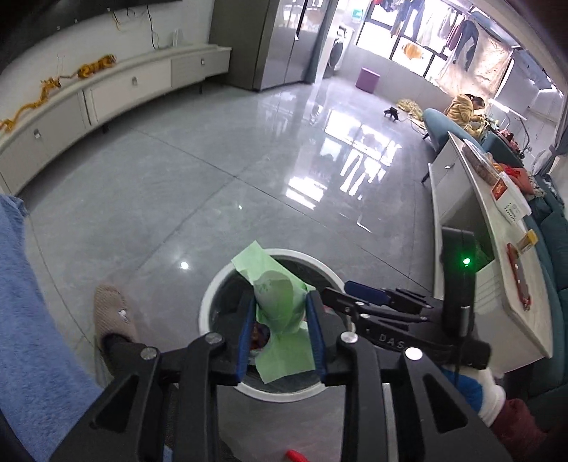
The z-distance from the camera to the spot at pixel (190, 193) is seventy-five centimetres.
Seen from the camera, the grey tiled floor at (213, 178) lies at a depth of eighty-one centimetres.
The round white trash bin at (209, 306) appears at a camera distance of twenty-nine centimetres.
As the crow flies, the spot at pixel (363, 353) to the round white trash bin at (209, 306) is twenty-seven centimetres.
